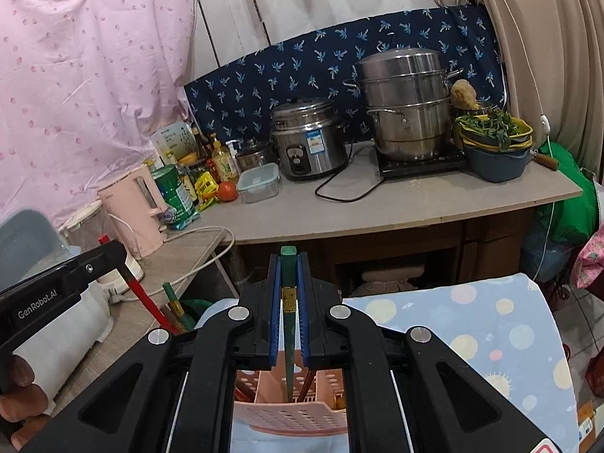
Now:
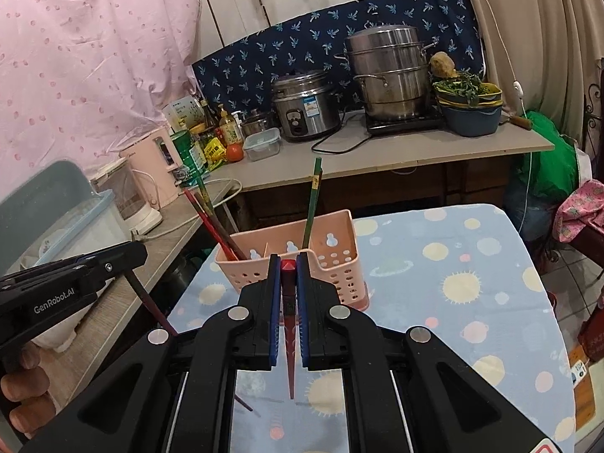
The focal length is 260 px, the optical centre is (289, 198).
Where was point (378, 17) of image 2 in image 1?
[393, 38]
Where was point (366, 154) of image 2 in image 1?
[380, 205]
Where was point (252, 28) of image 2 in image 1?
[250, 47]
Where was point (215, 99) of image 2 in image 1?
[208, 126]
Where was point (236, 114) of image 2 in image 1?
[231, 144]
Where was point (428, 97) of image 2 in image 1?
[449, 133]
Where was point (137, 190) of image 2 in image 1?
[117, 236]
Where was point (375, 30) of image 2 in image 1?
[391, 54]
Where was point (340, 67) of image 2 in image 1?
[347, 93]
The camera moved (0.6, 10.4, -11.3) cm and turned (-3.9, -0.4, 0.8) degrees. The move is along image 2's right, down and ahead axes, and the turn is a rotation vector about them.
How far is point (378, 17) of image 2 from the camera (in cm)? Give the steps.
Same point in image 1: (393, 38)
Lens distortion: too large to triangulate
Depth ≈ 89.4 cm
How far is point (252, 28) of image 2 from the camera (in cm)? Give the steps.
Same point in image 1: (250, 47)
Lens distortion: too large to triangulate
Depth ≈ 114.7 cm
